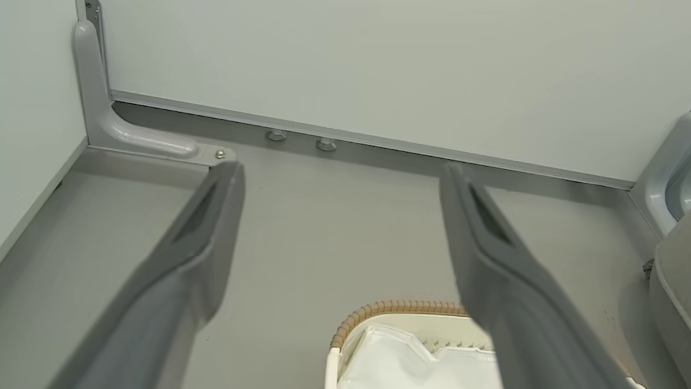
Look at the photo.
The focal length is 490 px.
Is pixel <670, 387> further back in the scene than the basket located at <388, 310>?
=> Yes
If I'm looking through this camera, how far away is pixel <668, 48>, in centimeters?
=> 74.7 centimeters.
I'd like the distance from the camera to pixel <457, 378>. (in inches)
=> Pixel <457, 378> sits about 21.2 inches away.
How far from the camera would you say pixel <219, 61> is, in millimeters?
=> 776 millimeters or so.
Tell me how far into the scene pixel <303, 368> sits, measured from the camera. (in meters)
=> The camera is 0.596 meters from pixel <303, 368>.
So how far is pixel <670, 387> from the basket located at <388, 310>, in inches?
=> Roughly 18.0 inches.
